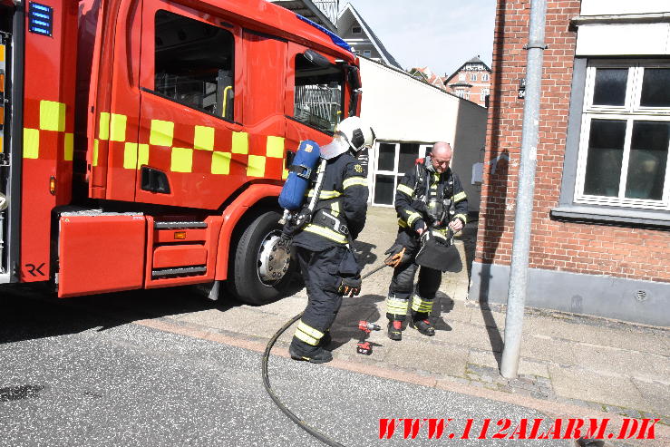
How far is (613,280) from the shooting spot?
18.8 ft

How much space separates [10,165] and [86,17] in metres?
1.39

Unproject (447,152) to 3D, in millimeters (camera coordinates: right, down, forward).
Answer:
(946, -595, 4590)

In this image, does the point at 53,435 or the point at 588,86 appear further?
the point at 588,86

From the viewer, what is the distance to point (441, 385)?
3.84 meters

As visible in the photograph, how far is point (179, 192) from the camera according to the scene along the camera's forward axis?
4750mm

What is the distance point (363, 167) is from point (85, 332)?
263 centimetres

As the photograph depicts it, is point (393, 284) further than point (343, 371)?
Yes

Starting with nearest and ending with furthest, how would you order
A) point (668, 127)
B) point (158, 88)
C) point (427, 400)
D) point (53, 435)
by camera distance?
1. point (53, 435)
2. point (427, 400)
3. point (158, 88)
4. point (668, 127)

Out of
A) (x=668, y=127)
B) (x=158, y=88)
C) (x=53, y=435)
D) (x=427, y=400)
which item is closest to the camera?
(x=53, y=435)

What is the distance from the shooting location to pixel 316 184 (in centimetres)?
405

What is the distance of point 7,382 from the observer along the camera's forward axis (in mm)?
3461

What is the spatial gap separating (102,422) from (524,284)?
112 inches

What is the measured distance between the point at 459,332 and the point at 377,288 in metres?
1.64

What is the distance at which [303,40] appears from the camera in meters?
5.66

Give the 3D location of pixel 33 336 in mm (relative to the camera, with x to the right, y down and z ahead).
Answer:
(-2358, 888, 4273)

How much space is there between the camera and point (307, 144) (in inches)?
159

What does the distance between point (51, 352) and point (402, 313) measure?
2.78 meters

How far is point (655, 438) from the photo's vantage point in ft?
10.8

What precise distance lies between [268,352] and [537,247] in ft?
10.9

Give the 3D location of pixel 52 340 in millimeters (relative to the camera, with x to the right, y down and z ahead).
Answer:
(-2192, 906, 4227)

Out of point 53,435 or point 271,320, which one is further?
point 271,320

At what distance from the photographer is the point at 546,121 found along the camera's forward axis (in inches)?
230
